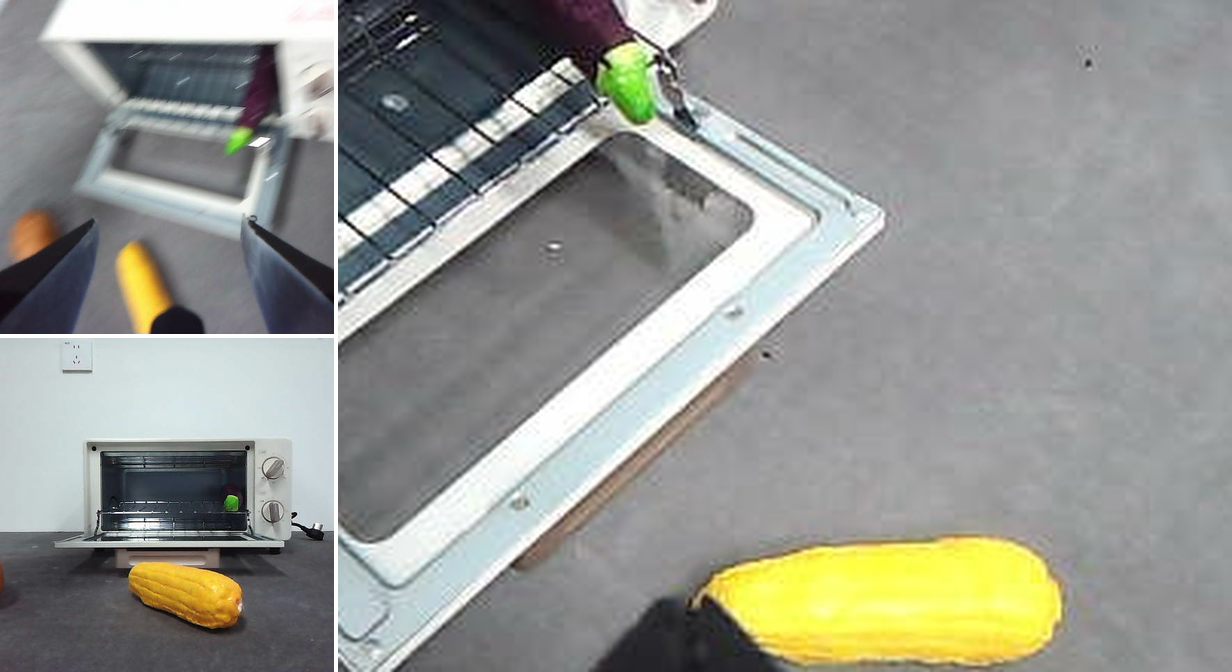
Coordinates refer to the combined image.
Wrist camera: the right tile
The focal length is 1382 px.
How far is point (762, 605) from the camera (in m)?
0.499
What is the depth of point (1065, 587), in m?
0.542
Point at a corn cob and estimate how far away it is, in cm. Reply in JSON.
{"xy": [883, 602], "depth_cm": 49.6}
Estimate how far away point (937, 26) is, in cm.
72.7
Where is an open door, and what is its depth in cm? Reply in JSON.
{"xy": [513, 368], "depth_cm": 60.9}
